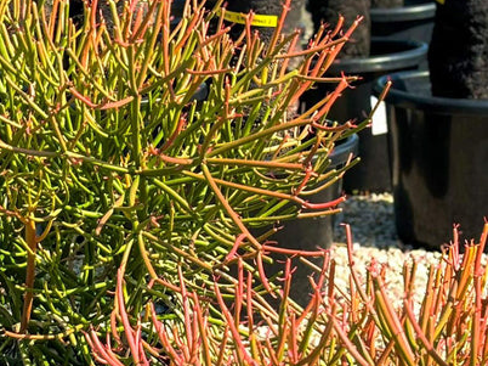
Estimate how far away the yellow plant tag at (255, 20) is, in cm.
419.9
